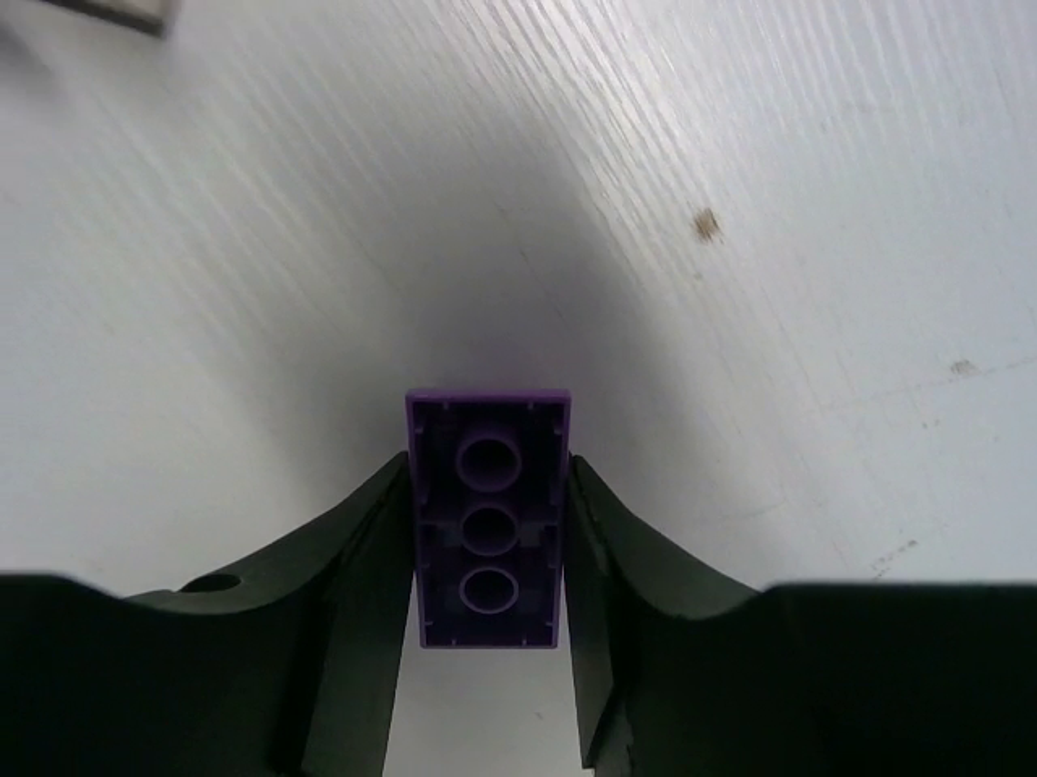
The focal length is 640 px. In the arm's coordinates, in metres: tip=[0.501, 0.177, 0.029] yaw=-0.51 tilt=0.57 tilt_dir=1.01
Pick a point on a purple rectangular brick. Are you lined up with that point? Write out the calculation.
Purple rectangular brick: pixel (488, 518)
Where the gripper would land: (492, 468)
Error right in the image ≈ 0.000 m
Error up in the image ≈ -0.004 m
Image right, in the arm's axes = (cos(yaw), sin(yaw)) = (cos(-0.51), sin(-0.51)) = (0.873, -0.488)
Image up, in the arm's axes = (-sin(yaw), cos(yaw)) = (0.488, 0.873)
Move = error right × image right + error up × image up = 0.000 × (0.873, -0.488) + (-0.004) × (0.488, 0.873) = (-0.002, -0.003) m
Goal = tip + move = (0.501, 0.177) + (-0.002, -0.003) = (0.499, 0.174) m
Distance to move = √((-0.002)² + (-0.003)²) = 0.004 m
Lined up (within 0.02 m)? 0.004 < 0.02, so yes
